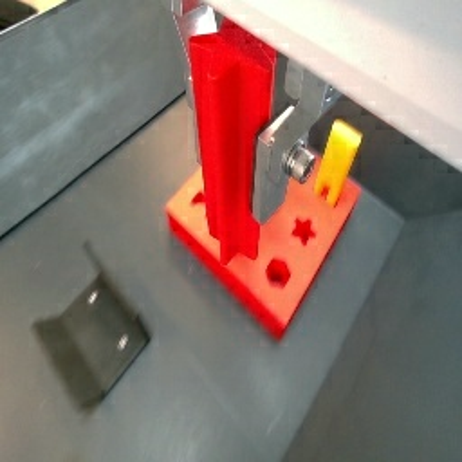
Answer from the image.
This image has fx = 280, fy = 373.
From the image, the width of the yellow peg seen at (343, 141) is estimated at 3.7 cm.
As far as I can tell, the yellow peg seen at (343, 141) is 38.1 cm from the camera.
